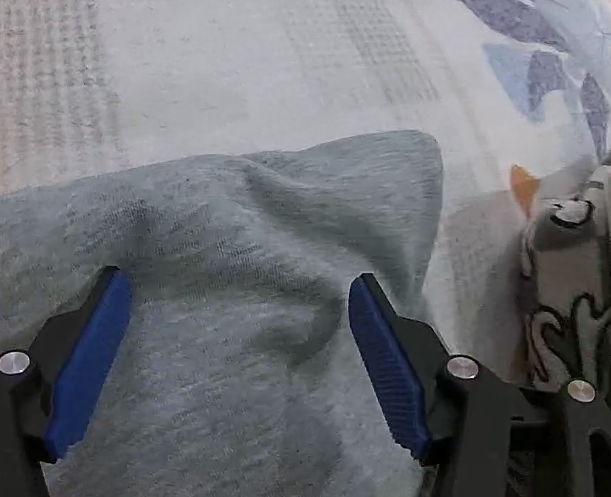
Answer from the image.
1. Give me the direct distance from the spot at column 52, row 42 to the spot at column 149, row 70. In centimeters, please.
4.8 cm
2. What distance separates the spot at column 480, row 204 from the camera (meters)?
0.261 m
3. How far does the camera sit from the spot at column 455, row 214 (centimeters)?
24.7 cm
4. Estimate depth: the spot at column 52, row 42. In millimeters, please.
156 mm
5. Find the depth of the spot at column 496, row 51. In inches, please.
13.2 in
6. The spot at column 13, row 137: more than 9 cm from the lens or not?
Yes
